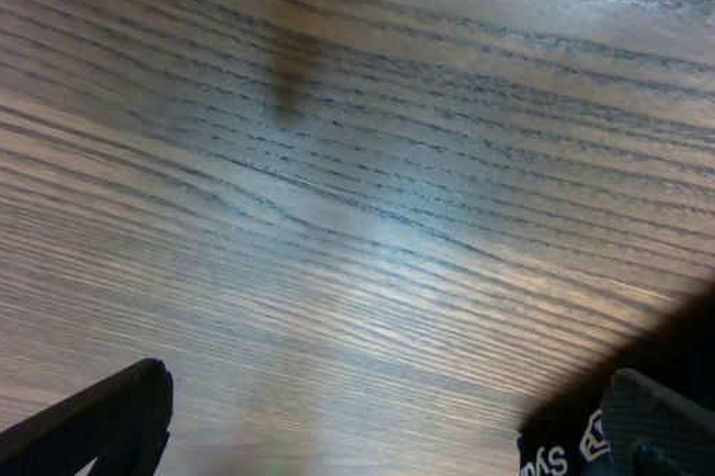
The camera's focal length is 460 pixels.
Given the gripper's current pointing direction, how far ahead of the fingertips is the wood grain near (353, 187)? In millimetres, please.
Close to 49 millimetres.
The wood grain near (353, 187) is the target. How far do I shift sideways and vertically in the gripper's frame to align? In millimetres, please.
It's 10 millimetres left and 25 millimetres up.
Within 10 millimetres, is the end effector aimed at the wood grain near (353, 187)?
No
